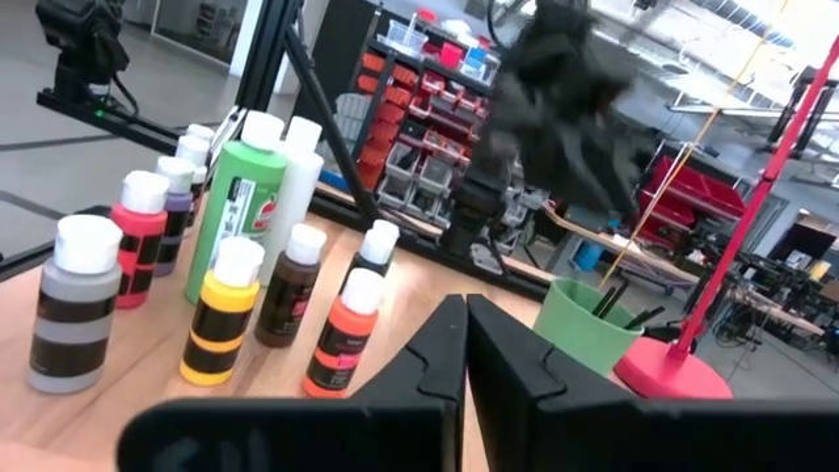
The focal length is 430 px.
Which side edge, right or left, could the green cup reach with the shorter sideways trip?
right

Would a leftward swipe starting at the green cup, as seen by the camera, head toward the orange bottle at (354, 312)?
yes

